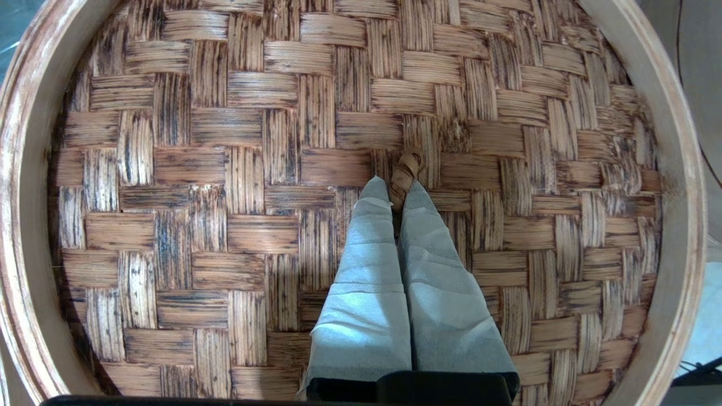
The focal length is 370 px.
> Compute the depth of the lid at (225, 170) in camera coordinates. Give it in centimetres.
13.5 centimetres
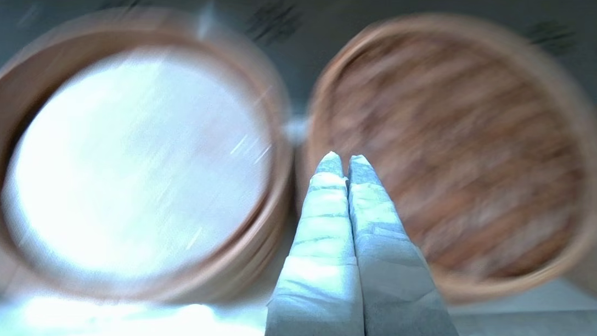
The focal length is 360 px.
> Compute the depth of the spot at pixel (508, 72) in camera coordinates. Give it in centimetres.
34.5 centimetres
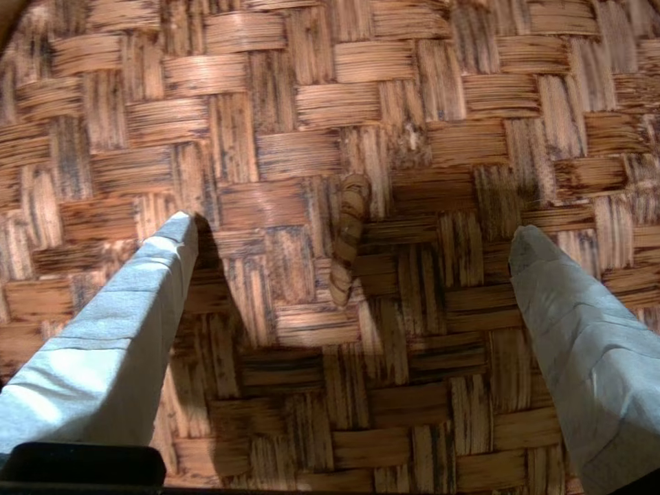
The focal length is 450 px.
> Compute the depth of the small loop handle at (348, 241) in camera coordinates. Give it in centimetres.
13.9 centimetres
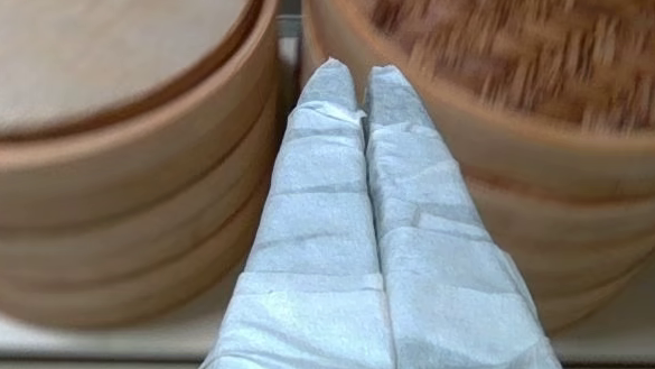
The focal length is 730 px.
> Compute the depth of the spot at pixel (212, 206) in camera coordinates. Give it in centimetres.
44.2 centimetres
